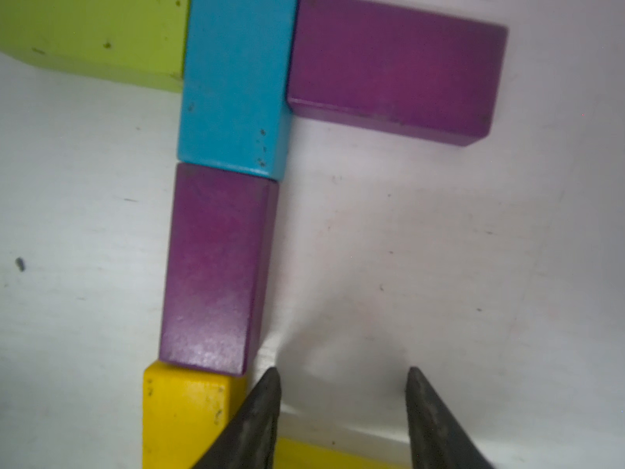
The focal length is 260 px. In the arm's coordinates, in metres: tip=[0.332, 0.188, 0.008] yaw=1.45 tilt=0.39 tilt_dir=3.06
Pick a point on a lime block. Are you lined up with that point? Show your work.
Lime block: pixel (83, 31)
Where the gripper would land: (339, 376)
Error right in the image ≈ -0.073 m
Error up in the image ≈ 0.105 m
Image right, in the arm's axes = (cos(yaw), sin(yaw)) = (cos(1.45), sin(1.45)) = (0.121, 0.993)
Image up, in the arm's axes = (-sin(yaw), cos(yaw)) = (-0.993, 0.121)
Move = error right * image right + error up * image up = -0.073 * (0.121, 0.993) + 0.105 * (-0.993, 0.121) = (-0.113, -0.060) m
Goal = tip + move = (0.332, 0.188) + (-0.113, -0.060) = (0.219, 0.128) m
Length of the move = sqrt((-0.113)^2 + (-0.060)^2) = 0.128 m
Lined up (within 0.02 m)? 0.128 >= 0.02, so no
